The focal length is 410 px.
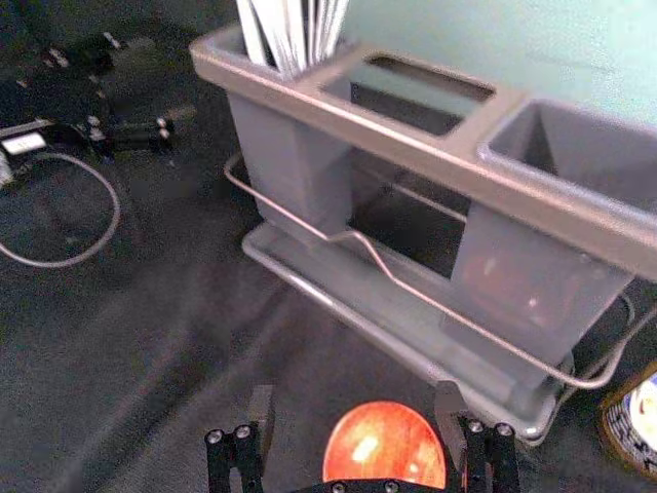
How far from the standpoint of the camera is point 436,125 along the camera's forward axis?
1.440ft

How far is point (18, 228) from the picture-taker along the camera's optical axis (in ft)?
1.13

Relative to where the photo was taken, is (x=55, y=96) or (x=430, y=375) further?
(x=55, y=96)

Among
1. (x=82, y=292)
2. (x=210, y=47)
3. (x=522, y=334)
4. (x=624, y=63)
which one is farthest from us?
(x=624, y=63)

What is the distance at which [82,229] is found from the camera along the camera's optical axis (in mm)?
338

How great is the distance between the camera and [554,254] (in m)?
0.15

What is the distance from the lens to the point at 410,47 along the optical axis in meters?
0.75

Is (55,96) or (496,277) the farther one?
(55,96)

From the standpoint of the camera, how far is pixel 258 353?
26.5 cm

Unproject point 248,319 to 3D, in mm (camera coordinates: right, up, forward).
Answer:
(-55, -50, 281)

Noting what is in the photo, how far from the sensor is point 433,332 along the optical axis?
10.16 inches

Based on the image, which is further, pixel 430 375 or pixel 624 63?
pixel 624 63

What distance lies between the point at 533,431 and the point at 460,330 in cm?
6.6

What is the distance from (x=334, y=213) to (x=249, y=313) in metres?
0.09

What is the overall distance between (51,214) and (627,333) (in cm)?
41.5

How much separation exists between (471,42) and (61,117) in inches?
25.18

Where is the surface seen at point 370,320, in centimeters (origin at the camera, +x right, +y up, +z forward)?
(2.8, -4.9, 26.8)

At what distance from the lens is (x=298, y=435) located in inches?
9.18

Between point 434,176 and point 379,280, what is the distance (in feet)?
0.47

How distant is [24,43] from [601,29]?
80.7 cm

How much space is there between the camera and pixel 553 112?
6.26 inches

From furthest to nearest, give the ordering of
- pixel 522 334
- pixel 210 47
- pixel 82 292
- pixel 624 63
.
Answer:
pixel 624 63, pixel 82 292, pixel 210 47, pixel 522 334

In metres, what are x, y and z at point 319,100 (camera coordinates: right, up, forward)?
(-0.003, 0.062, 0.171)
